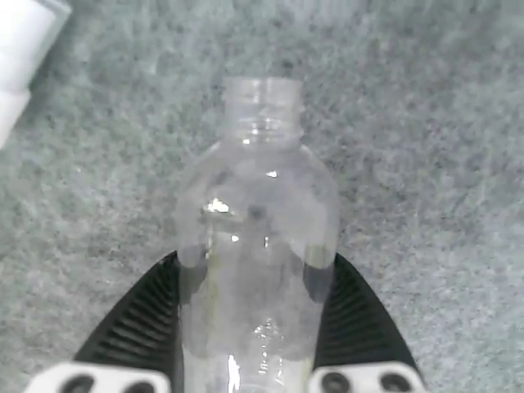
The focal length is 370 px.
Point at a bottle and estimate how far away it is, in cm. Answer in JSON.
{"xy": [257, 212], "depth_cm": 11.3}
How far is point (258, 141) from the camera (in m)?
0.11
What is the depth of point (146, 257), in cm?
12.7
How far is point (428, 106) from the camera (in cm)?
11.7
